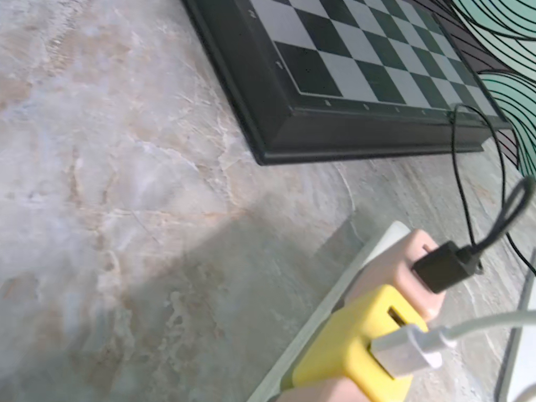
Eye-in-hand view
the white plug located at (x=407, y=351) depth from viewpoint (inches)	4.5
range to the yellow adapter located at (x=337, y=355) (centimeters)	11.9
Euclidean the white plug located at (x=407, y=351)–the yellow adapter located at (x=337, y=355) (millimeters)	23
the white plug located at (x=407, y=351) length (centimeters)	2.5
